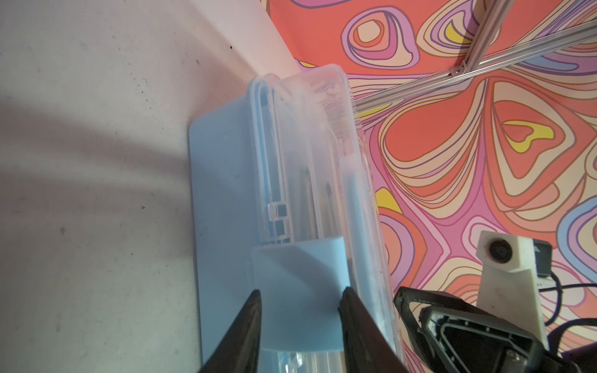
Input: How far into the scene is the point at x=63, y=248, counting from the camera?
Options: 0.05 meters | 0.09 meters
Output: 0.09 meters
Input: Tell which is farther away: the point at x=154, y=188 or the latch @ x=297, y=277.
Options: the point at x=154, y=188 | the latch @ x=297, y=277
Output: the point at x=154, y=188
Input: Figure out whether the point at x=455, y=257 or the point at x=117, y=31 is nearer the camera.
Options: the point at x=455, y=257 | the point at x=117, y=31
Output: the point at x=117, y=31
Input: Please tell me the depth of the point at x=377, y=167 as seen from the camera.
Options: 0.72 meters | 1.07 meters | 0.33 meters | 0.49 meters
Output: 0.72 meters
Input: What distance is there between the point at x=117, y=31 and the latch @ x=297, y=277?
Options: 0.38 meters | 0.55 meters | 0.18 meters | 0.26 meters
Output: 0.18 meters
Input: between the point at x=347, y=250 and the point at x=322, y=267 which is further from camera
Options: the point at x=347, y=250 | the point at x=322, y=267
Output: the point at x=347, y=250
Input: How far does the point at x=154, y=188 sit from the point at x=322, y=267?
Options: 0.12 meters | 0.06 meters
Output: 0.12 meters
